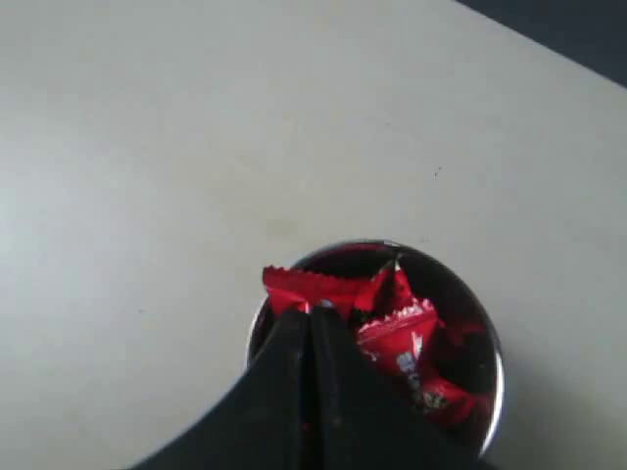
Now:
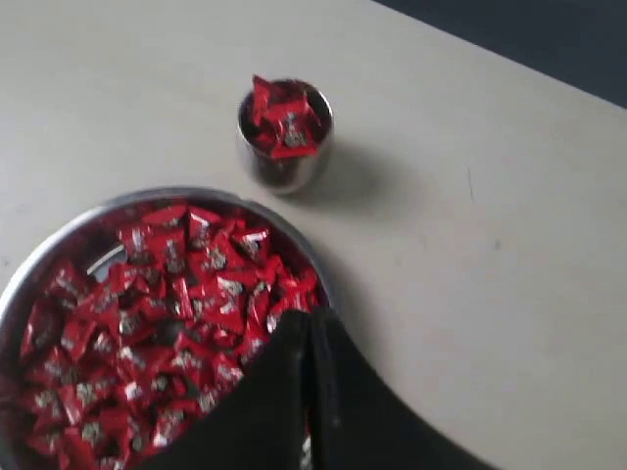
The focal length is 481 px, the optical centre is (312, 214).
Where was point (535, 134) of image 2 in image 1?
out of view
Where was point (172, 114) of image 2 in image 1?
[202, 252]
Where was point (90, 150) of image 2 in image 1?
[35, 310]
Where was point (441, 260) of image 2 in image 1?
out of view
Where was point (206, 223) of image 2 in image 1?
out of view
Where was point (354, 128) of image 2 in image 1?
[557, 331]
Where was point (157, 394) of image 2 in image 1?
out of view
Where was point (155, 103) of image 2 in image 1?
[174, 227]
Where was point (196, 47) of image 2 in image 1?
[265, 129]
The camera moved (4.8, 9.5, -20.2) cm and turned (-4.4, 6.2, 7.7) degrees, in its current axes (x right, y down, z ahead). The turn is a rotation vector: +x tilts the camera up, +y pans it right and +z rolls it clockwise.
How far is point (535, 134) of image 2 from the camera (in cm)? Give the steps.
In image 1: out of view, so can't triangulate
Depth ≈ 42.6 cm
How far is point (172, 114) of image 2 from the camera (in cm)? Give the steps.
In image 1: (202, 252)
Lens distortion: small
With the camera's turn undone = (202, 252) rotated by (4.4, -6.2, -7.7) degrees = (150, 234)
Shift in y = 234 - 114 = 120 px
Pixels from centre = 234 - 214 = 20 px
Depth = (focal length · move down - pixels from centre · move ahead) / shift = (481 · 9.5 - 20 · (-20.2)) / 120 = (4569.5 - (-404)) / 120 = 4973.5 / 120 = 41.4 cm
